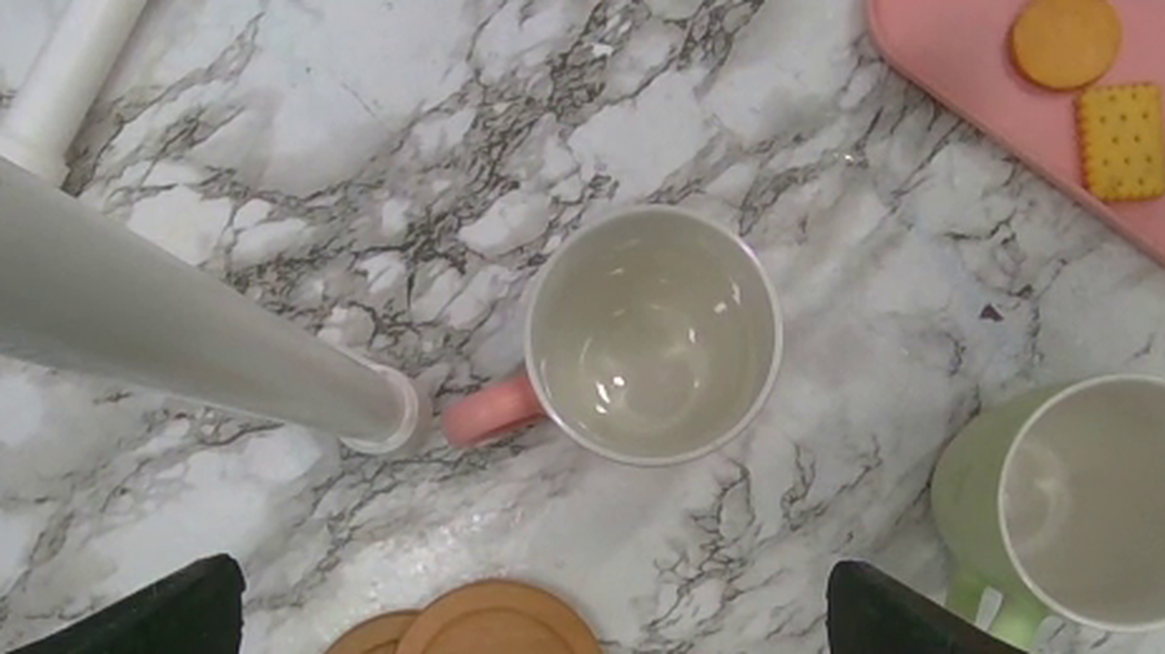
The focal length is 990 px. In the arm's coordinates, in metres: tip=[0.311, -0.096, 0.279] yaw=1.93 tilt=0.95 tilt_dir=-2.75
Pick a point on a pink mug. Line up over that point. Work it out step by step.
Pink mug: pixel (650, 315)
Going straight down, the gripper lands at: (585, 552)
Gap right in the picture ≈ 0.027 m
Gap up in the picture ≈ 0.095 m
Picture right, in the arm's axes = (cos(yaw), sin(yaw)) = (cos(1.93), sin(1.93)) = (-0.352, 0.936)
Picture up, in the arm's axes = (-sin(yaw), cos(yaw)) = (-0.936, -0.352)
Move = gap right × picture right + gap up × picture up = 0.027 × (-0.352, 0.936) + 0.095 × (-0.936, -0.352) = (-0.098, -0.008) m
Goal = tip + move = (0.311, -0.096) + (-0.098, -0.008) = (0.213, -0.104) m
Length of the move = √((-0.098)² + (-0.008)²) = 0.098 m
Lined up to begin with (within 0.02 m)? 0.098 ≥ 0.02, so no
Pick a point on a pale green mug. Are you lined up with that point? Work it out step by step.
Pale green mug: pixel (1098, 499)
Going straight down, the gripper lands at: (585, 552)
Gap right in the picture ≈ 0.199 m
Gap up in the picture ≈ 0.021 m
Picture right, in the arm's axes = (cos(yaw), sin(yaw)) = (cos(1.93), sin(1.93)) = (-0.352, 0.936)
Picture up, in the arm's axes = (-sin(yaw), cos(yaw)) = (-0.936, -0.352)
Move = gap right × picture right + gap up × picture up = 0.199 × (-0.352, 0.936) + 0.021 × (-0.936, -0.352) = (-0.090, 0.179) m
Goal = tip + move = (0.311, -0.096) + (-0.090, 0.179) = (0.221, 0.083) m
Length of the move = √((-0.090)² + 0.179²) = 0.200 m
Lined up (within 0.02 m)? 0.200 ≥ 0.02, so no
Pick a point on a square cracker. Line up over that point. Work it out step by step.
Square cracker: pixel (1118, 119)
Going straight down, the gripper lands at: (585, 552)
Gap right in the picture ≈ 0.218 m
Gap up in the picture ≈ 0.176 m
Picture right, in the arm's axes = (cos(yaw), sin(yaw)) = (cos(1.93), sin(1.93)) = (-0.352, 0.936)
Picture up, in the arm's axes = (-sin(yaw), cos(yaw)) = (-0.936, -0.352)
Move = gap right × picture right + gap up × picture up = 0.218 × (-0.352, 0.936) + 0.176 × (-0.936, -0.352) = (-0.241, 0.142) m
Goal = tip + move = (0.311, -0.096) + (-0.241, 0.142) = (0.070, 0.046) m
Length of the move = √((-0.241)² + 0.142²) = 0.280 m
Lined up to begin with (within 0.02 m)? 0.280 ≥ 0.02, so no
